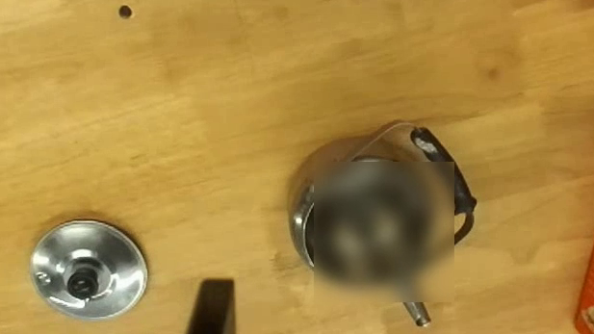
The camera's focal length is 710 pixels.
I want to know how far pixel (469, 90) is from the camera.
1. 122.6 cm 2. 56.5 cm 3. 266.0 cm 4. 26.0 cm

2

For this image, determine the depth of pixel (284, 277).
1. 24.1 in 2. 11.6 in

1

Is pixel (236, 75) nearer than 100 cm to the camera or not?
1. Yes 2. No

1

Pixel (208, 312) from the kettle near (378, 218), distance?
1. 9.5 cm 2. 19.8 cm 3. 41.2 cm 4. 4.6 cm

3

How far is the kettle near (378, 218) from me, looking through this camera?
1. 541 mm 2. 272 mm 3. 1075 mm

1

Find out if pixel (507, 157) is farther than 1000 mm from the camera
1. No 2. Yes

1

